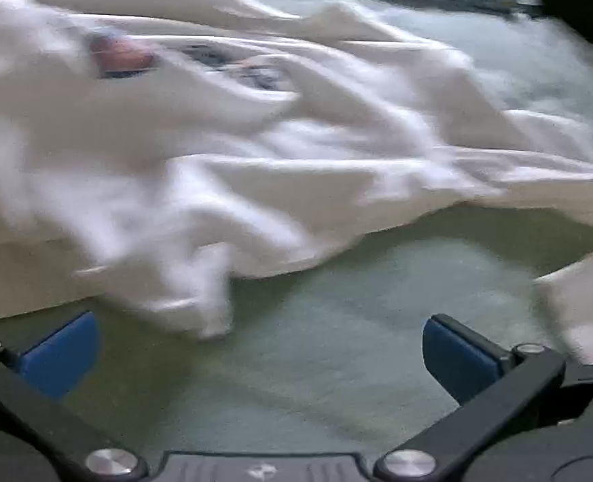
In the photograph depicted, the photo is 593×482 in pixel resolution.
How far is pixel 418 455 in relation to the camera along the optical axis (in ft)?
0.205

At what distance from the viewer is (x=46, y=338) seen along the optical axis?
0.335ft

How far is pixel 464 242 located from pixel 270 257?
0.111 meters

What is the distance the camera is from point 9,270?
21.6 cm

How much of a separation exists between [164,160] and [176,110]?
0.027 m

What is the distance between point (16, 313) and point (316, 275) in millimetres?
144

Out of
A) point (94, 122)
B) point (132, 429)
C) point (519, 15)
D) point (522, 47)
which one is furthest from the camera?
point (519, 15)

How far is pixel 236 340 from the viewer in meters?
0.218

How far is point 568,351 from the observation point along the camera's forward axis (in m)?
0.231

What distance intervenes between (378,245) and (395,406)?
0.278 ft

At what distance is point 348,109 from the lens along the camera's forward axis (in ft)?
1.009

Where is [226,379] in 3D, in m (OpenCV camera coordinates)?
(-0.029, 0.058, 0.207)

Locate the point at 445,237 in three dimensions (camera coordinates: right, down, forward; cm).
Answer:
(8.1, -0.1, 26.6)

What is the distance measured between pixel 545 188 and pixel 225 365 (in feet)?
0.668

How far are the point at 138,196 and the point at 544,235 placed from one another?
0.228m

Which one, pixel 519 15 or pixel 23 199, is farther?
pixel 519 15

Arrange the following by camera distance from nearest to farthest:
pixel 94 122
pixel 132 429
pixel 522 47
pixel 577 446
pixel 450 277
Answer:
1. pixel 577 446
2. pixel 132 429
3. pixel 94 122
4. pixel 450 277
5. pixel 522 47

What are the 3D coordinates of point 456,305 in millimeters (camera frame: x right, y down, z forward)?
(79, 33, 242)

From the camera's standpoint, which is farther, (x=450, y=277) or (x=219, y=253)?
(x=450, y=277)

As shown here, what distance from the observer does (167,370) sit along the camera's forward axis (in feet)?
0.676

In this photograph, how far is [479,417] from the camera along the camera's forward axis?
71 mm

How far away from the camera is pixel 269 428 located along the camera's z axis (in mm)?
197

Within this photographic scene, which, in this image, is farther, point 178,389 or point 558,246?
point 558,246
